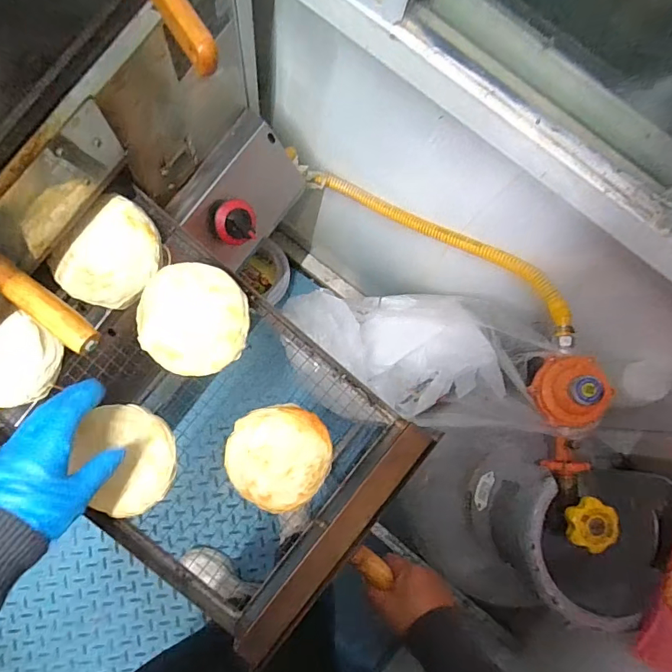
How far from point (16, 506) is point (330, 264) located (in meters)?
0.927

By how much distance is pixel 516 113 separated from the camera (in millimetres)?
423

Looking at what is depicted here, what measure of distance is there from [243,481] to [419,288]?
2.383 feet

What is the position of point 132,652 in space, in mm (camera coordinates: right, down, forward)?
(-483, 750, 982)

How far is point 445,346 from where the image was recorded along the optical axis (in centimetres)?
69.6

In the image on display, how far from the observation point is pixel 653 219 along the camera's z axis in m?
0.419

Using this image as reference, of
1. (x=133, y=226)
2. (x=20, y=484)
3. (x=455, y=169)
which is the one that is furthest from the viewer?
(x=455, y=169)

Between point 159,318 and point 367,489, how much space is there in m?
0.273

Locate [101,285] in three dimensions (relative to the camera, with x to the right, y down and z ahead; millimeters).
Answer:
(-235, -49, 446)

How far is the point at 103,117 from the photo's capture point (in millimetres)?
395

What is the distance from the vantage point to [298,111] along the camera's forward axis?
69.2 cm

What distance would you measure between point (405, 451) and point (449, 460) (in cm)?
19.6

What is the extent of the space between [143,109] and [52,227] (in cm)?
14.0

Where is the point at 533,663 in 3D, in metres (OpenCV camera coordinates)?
(0.320, 0.534, 0.722)

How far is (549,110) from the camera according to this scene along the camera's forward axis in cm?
44.2

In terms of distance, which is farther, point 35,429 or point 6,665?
point 6,665

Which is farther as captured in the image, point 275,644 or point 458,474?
point 458,474

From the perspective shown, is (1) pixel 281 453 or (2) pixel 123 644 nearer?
(1) pixel 281 453

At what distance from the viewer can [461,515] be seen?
615 millimetres

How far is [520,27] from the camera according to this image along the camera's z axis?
16.95 inches

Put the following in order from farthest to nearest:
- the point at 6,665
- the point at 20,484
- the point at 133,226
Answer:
1. the point at 6,665
2. the point at 133,226
3. the point at 20,484

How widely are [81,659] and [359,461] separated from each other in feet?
3.287

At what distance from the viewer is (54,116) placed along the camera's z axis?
346mm
